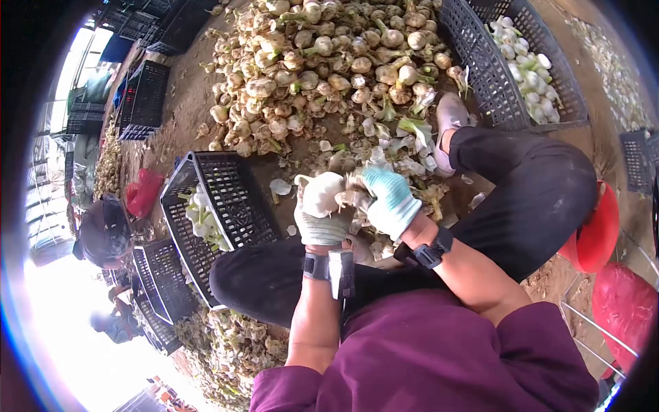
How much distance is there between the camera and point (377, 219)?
268 mm

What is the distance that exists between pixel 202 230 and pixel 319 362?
2.008 feet

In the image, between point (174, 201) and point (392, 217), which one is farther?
point (174, 201)

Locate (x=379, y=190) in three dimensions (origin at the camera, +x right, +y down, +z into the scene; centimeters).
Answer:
(3.8, -2.6, 25.7)

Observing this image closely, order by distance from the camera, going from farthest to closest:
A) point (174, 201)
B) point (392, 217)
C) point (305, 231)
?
point (174, 201) > point (305, 231) > point (392, 217)

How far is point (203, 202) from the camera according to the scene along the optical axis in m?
0.568

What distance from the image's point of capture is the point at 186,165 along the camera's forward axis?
49.5 cm

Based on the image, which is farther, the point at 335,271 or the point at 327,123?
the point at 327,123

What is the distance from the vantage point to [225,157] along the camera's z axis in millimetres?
559

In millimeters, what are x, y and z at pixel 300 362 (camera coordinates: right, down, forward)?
(-68, 210, 236)

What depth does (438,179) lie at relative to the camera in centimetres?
57.4

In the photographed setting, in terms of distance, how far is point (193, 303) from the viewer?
89.4cm

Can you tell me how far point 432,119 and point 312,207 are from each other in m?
0.460

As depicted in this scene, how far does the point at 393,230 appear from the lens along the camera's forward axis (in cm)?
26.2

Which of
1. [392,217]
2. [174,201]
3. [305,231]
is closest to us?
[392,217]

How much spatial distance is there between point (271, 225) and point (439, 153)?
0.557 meters

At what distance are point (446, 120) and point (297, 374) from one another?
1.973 feet

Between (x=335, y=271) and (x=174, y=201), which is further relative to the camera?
(x=174, y=201)

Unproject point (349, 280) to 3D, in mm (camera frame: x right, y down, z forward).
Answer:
(1, 92, 279)

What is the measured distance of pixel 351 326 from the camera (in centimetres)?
29.6

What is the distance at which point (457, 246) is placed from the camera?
0.254 meters

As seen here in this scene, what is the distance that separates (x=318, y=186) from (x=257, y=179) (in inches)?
19.60

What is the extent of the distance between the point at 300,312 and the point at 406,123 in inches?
20.21
